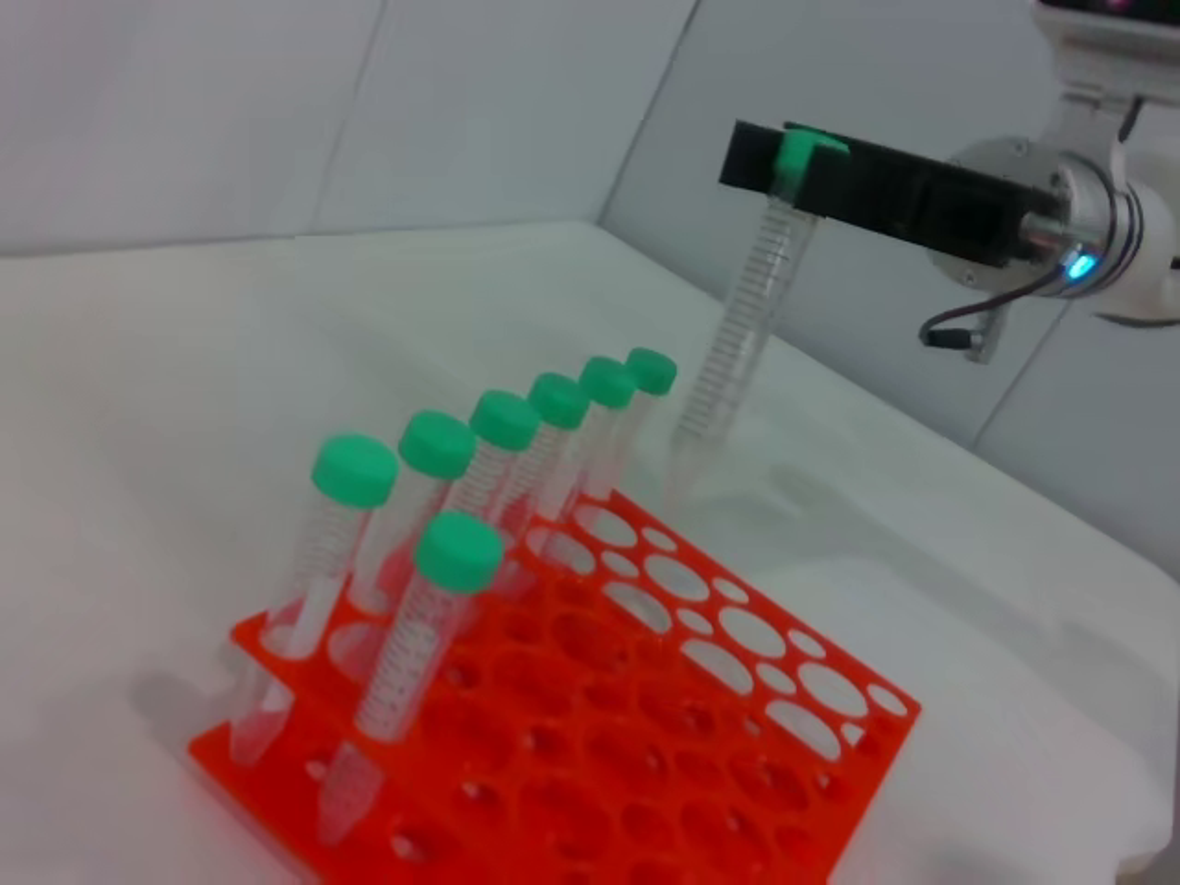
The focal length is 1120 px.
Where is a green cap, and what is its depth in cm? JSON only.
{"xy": [354, 471], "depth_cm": 29.1}
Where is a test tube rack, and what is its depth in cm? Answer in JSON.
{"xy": [633, 723], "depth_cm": 35.7}
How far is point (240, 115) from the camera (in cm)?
61.9
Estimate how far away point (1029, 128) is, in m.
0.884
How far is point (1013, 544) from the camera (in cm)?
80.0
